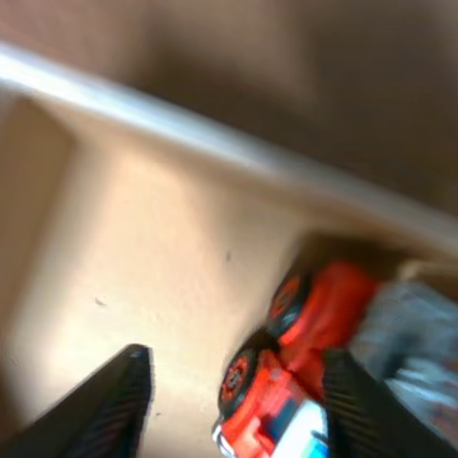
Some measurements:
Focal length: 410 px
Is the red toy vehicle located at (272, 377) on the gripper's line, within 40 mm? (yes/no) No.
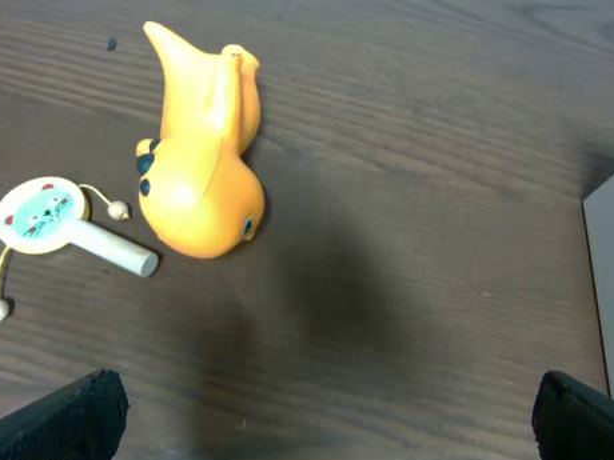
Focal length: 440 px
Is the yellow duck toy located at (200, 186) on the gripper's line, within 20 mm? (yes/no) No.
